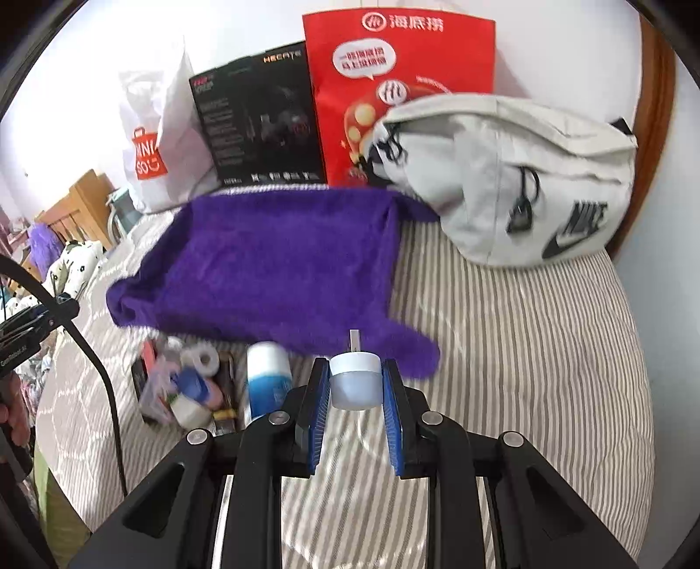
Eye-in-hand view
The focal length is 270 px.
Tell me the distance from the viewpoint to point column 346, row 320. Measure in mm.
Close to 246 millimetres.
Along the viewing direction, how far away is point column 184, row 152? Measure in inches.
I'd say 13.6 inches.
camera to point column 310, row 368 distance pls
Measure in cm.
About 22.5 centimetres from the camera.
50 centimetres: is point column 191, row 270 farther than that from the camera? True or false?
False
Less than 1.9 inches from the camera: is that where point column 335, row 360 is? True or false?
False
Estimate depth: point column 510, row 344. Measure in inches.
It's about 8.7 inches away.
